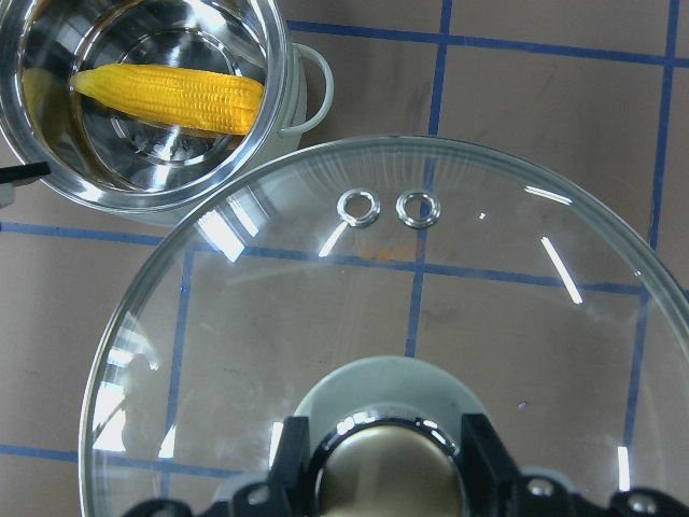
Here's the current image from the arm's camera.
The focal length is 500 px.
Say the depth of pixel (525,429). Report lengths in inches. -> about 20.1 in
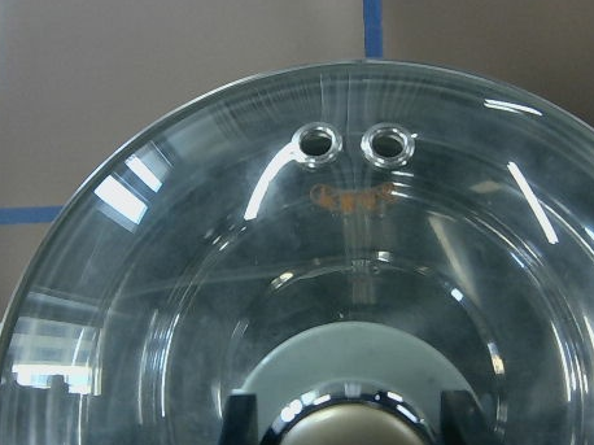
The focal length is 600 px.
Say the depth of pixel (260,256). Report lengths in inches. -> about 8.3 in
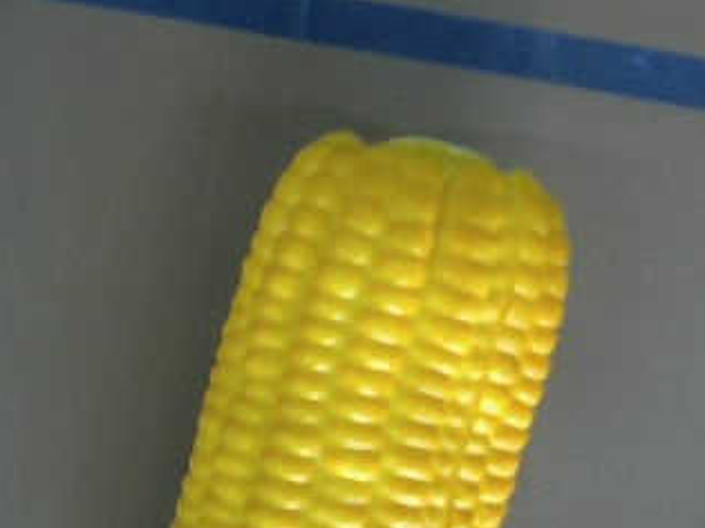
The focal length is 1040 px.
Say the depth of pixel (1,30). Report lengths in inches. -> about 7.2 in
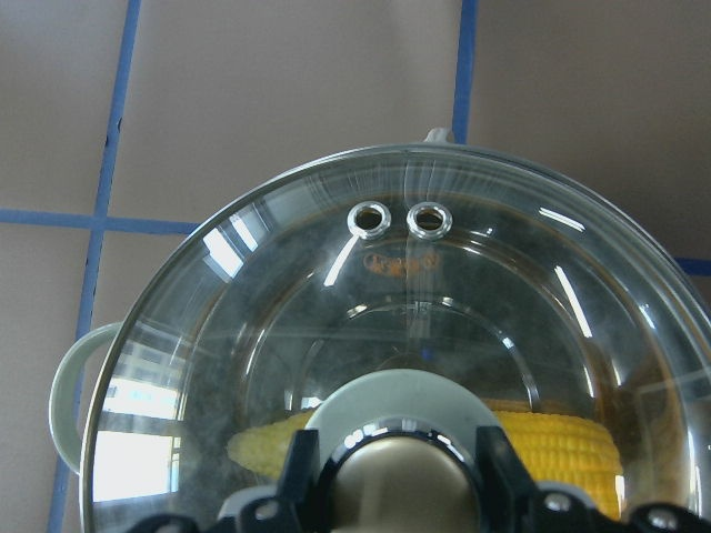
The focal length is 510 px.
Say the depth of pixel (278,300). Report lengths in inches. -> about 8.8 in
